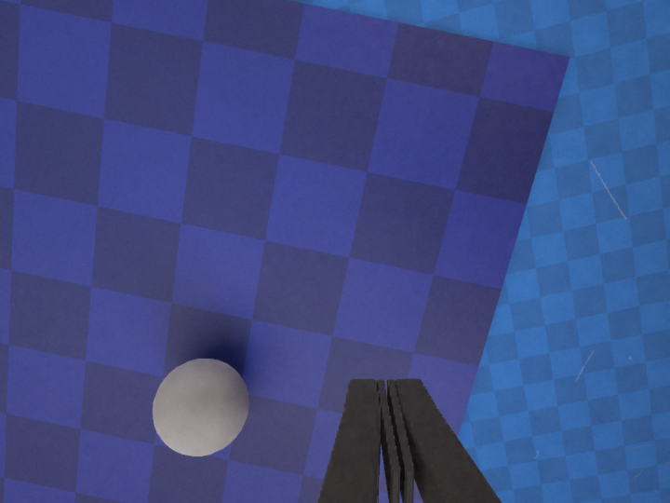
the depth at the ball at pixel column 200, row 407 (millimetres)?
Roughly 186 millimetres.
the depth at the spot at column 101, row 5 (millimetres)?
Roughly 191 millimetres.
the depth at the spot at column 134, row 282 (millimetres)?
Roughly 217 millimetres.
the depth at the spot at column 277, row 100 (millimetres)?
Roughly 195 millimetres.
